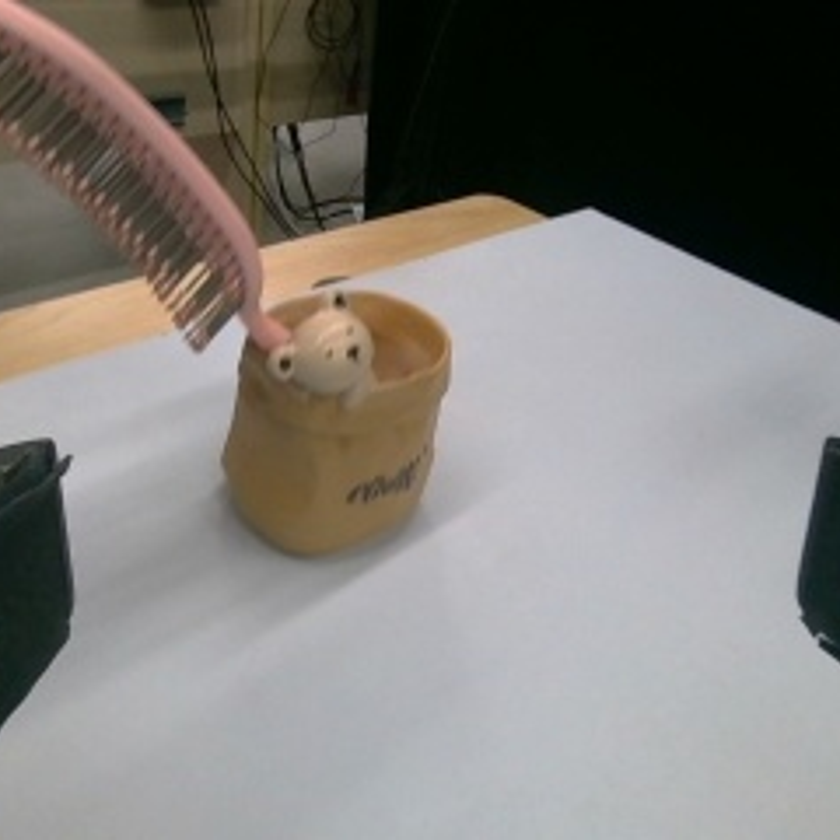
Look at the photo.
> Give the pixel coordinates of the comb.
(82,152)
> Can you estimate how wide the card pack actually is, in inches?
no card pack in view
